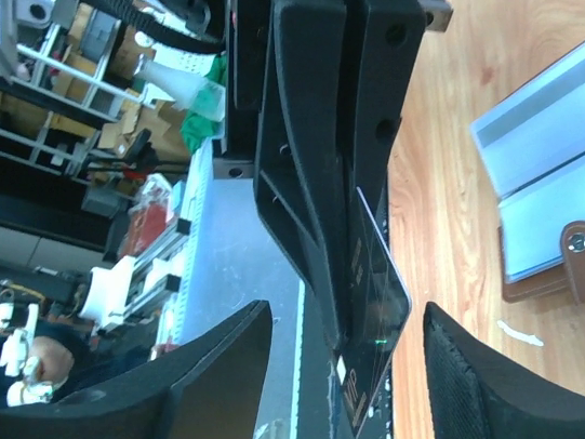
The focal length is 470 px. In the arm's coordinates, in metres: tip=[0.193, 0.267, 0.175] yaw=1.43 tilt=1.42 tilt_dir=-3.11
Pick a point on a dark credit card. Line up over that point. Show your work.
Dark credit card: pixel (380, 306)
Where the gripper would land: (377, 322)
Offset right in the image ≈ 0.002 m
Offset up in the image ≈ 0.004 m
Image right, in the arm's axes = (cos(yaw), sin(yaw)) = (cos(1.43), sin(1.43)) = (0.140, 0.990)
Image up, in the arm's axes = (-sin(yaw), cos(yaw)) = (-0.990, 0.140)
Move = offset right * image right + offset up * image up = 0.002 * (0.140, 0.990) + 0.004 * (-0.990, 0.140) = (-0.004, 0.003) m
Goal = tip + move = (0.193, 0.267) + (-0.004, 0.003) = (0.189, 0.270) m
Length of the move = sqrt((-0.004)^2 + 0.003^2) = 0.005 m
Lined up before the move (within 0.02 m)? 0.005 < 0.02, so yes
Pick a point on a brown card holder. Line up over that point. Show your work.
Brown card holder: pixel (583, 274)
Where the gripper would land: (377, 322)
Offset right in the image ≈ 0.029 m
Offset up in the image ≈ 0.046 m
Image right, in the arm's axes = (cos(yaw), sin(yaw)) = (cos(1.43), sin(1.43)) = (0.140, 0.990)
Image up, in the arm's axes = (-sin(yaw), cos(yaw)) = (-0.990, 0.140)
Move = offset right * image right + offset up * image up = 0.029 * (0.140, 0.990) + 0.046 * (-0.990, 0.140) = (-0.041, 0.035) m
Goal = tip + move = (0.193, 0.267) + (-0.041, 0.035) = (0.152, 0.302) m
Length of the move = sqrt((-0.041)^2 + 0.035^2) = 0.054 m
Lined up before the move (within 0.02 m)? 0.054 >= 0.02, so no
